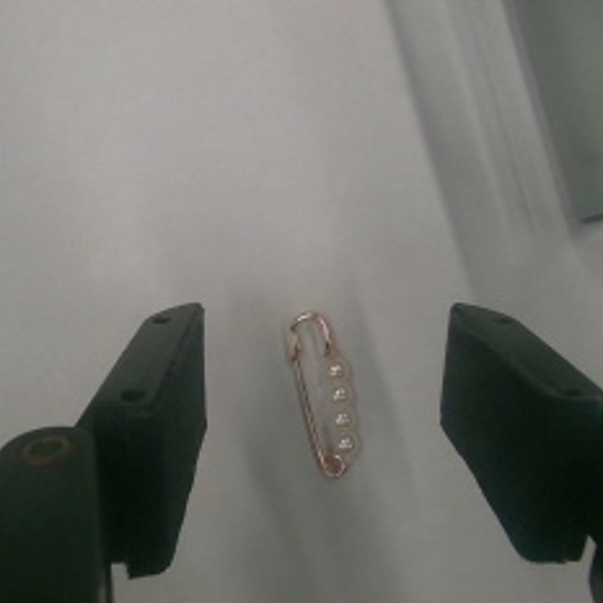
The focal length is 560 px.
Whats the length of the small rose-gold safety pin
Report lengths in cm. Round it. 4cm
